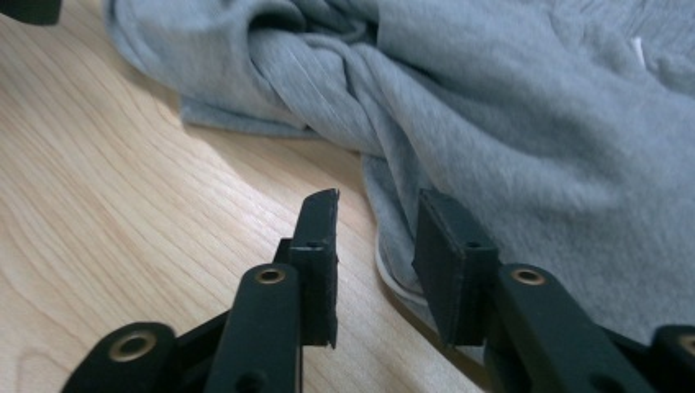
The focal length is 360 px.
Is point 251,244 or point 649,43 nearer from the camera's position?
point 251,244

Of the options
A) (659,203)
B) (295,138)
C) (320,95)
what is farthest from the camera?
(295,138)

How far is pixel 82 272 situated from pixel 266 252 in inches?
2.60

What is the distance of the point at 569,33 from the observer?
18.1 cm

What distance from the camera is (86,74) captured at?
18.3 centimetres

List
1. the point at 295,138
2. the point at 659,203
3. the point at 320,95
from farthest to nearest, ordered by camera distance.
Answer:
the point at 295,138
the point at 320,95
the point at 659,203

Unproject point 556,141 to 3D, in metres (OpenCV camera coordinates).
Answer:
(0.075, -0.020, 0.127)

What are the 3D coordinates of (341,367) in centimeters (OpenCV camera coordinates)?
(-0.2, 5.6, 11.6)

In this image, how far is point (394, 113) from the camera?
0.369 ft

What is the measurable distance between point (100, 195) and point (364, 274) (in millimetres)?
112

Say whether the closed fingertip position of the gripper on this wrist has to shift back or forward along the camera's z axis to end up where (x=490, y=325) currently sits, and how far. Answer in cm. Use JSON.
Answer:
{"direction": "back", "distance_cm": 4.1}

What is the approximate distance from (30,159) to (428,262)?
0.17 meters

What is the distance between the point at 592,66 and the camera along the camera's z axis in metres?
0.17

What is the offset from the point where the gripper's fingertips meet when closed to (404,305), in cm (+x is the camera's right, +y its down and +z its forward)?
(1.2, 3.2, 1.4)

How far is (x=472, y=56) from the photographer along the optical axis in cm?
13.2

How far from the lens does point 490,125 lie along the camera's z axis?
133mm

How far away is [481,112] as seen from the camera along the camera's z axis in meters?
0.13

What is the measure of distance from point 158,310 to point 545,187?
139mm

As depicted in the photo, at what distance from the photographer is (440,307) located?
0.262 feet

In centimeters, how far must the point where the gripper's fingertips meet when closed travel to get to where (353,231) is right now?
3.0

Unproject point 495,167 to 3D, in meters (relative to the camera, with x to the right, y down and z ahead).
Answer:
(0.042, -0.008, 0.099)

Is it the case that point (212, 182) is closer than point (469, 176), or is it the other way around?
point (469, 176)

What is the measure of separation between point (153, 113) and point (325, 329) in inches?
5.71

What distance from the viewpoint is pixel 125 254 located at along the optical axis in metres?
0.13

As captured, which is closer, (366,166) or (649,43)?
(366,166)

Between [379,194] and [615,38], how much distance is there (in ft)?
0.51

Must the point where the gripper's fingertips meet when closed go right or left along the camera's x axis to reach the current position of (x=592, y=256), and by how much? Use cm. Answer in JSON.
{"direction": "right", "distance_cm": 5.8}
